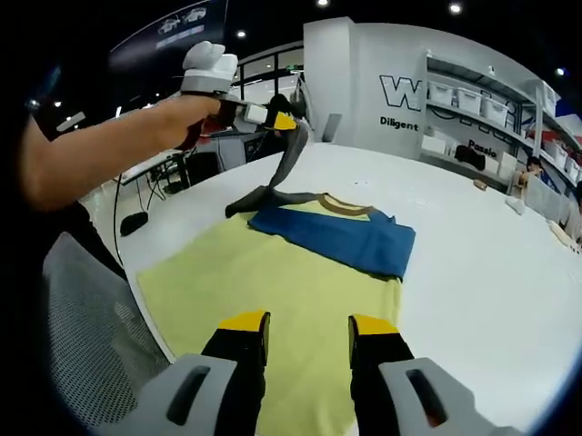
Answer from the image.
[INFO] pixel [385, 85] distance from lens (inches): 74.2
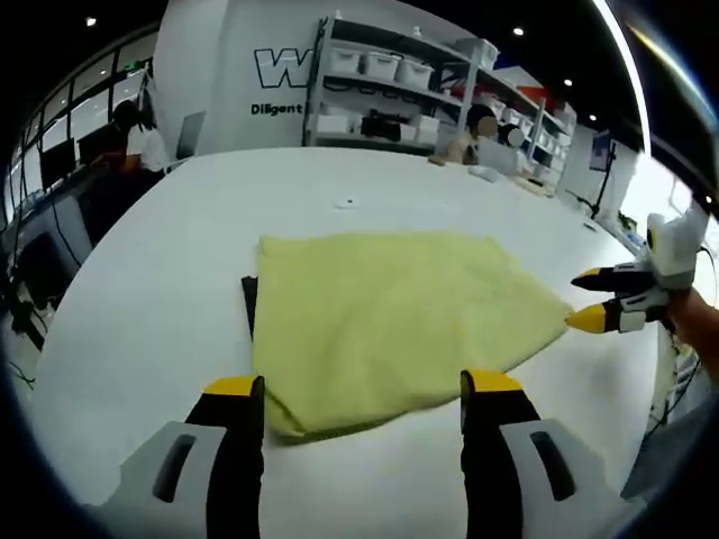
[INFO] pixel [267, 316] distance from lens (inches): 7.0
